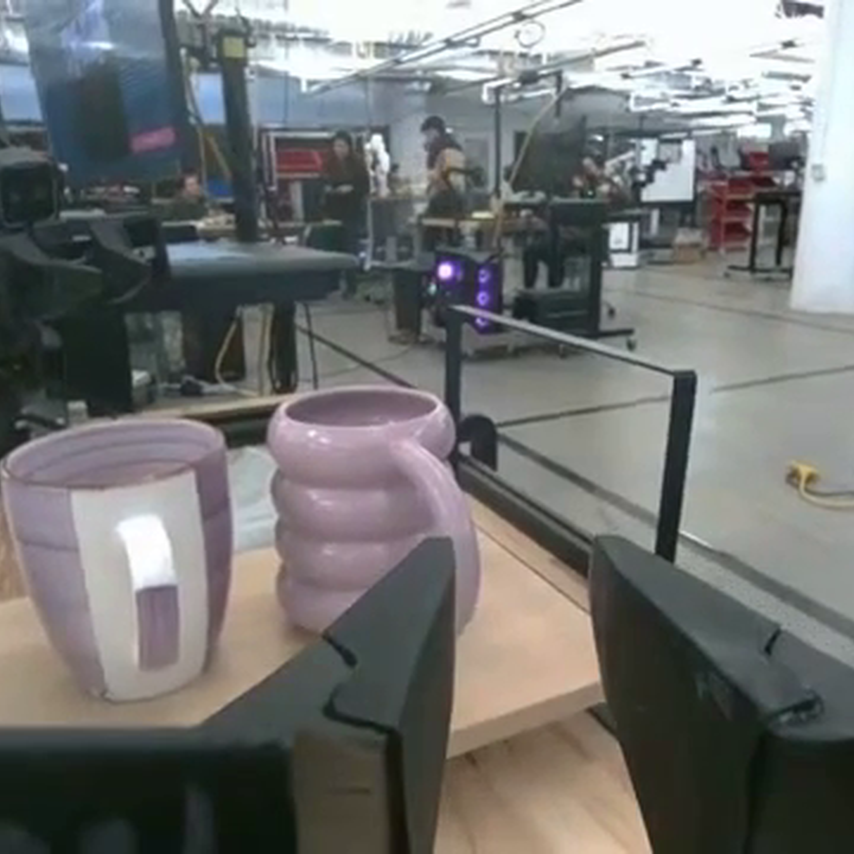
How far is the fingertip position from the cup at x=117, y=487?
21 centimeters.
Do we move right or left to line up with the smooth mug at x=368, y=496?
Left.
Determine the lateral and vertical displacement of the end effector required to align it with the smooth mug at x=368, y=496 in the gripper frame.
Left by 4 centimeters, down by 9 centimeters.
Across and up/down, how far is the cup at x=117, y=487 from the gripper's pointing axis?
Left by 13 centimeters, down by 6 centimeters.
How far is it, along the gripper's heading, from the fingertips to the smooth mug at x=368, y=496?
20 centimeters.
